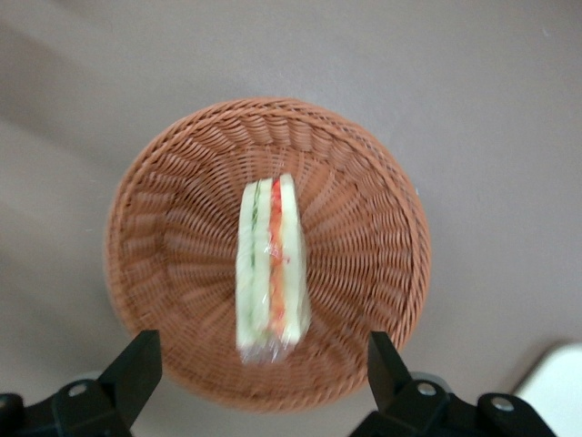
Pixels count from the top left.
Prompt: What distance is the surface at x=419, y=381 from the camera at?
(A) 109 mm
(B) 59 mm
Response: A

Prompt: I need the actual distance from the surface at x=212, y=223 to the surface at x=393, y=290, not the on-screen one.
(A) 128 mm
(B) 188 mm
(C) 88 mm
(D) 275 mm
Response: B

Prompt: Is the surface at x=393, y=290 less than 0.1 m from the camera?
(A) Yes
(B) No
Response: B

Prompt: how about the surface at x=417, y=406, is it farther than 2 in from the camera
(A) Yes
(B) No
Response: A

